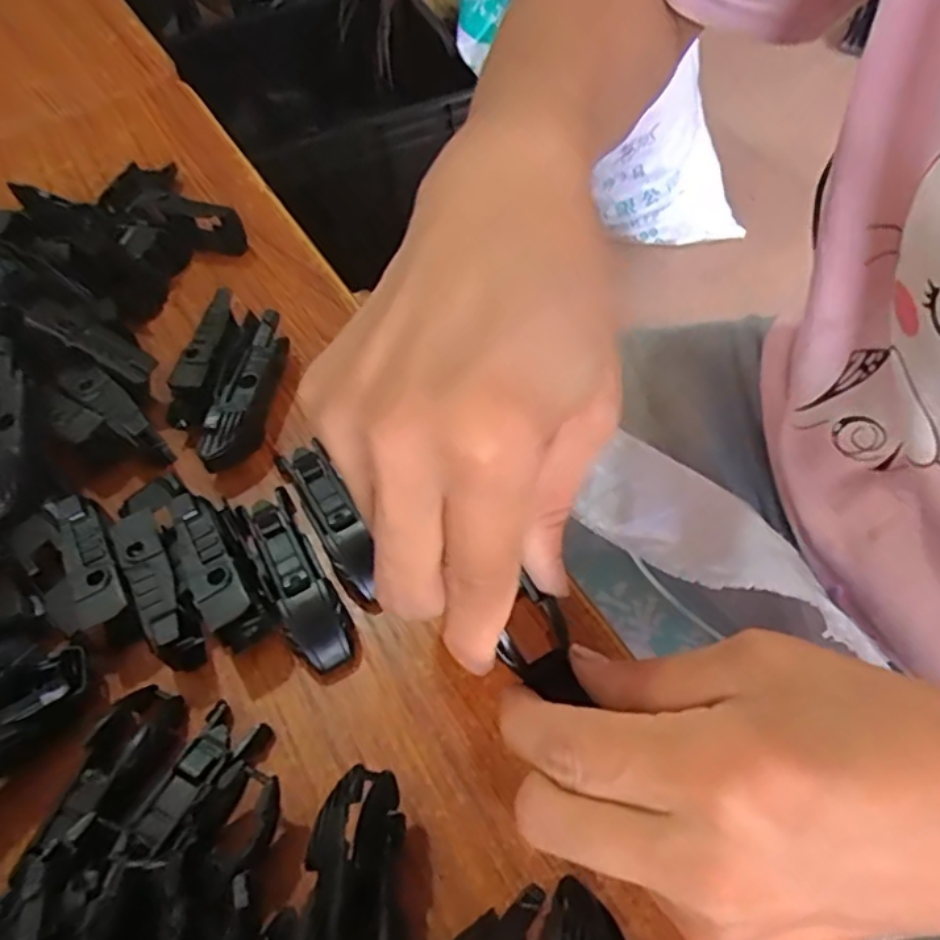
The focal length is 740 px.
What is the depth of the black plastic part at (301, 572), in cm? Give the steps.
Endpoints: (255, 503), (339, 669)
Real size: about 6.3 cm
Apparent size = sqrt((339 - 255)^2 + (669 - 503)^2) = 186 px
Depth = focal length * real size / apparent size = 740 * 6.3 / 186 = 25.1 cm
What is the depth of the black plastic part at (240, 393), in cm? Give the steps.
Endpoints: (273, 310), (219, 471)
Real size: about 6.7 cm
Apparent size = sqrt((273 - 219)^2 + (471 - 310)^2) = 170 px
Depth = focal length * real size / apparent size = 740 * 6.7 / 170 = 29.2 cm
